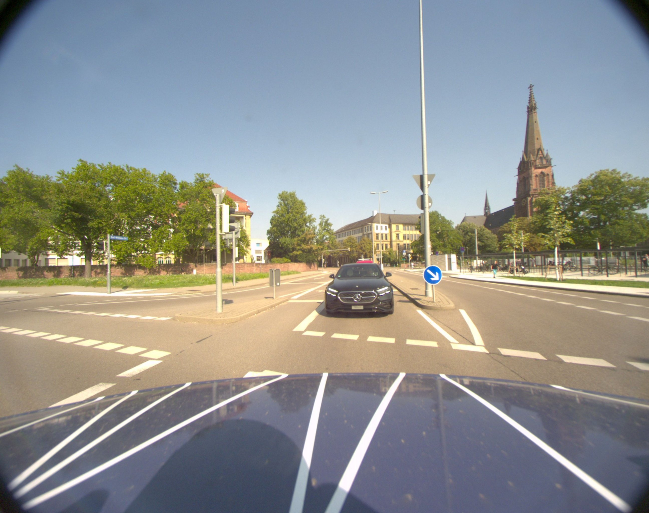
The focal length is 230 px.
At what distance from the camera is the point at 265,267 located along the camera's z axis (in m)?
48.3

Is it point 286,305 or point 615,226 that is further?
point 615,226

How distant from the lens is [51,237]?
3323 centimetres

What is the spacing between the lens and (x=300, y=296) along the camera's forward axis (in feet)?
39.0

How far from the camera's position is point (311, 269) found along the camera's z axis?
60.6 m

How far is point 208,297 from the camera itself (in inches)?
524

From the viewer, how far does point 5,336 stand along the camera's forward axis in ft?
19.0

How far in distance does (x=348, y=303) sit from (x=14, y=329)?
9456 mm

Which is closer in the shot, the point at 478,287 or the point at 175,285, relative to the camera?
the point at 478,287

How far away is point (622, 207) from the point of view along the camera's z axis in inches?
1818

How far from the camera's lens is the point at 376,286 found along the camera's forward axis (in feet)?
21.3

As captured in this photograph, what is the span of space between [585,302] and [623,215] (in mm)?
64078

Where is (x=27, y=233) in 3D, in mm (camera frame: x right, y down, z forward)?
(-44084, -3832, 33653)

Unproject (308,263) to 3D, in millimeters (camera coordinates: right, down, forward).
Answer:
(-4359, 1251, 58919)

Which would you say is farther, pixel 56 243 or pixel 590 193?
pixel 590 193

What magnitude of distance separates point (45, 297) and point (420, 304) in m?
19.9

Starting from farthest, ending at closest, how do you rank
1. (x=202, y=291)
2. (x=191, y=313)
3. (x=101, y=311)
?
(x=202, y=291)
(x=101, y=311)
(x=191, y=313)

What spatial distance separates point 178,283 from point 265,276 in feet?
36.4

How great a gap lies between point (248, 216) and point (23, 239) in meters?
36.3

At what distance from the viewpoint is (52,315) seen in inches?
322

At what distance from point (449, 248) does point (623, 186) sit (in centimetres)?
3974

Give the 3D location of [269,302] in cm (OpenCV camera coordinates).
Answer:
(-232, 181, 940)

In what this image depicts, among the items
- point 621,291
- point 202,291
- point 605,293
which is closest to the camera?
point 605,293
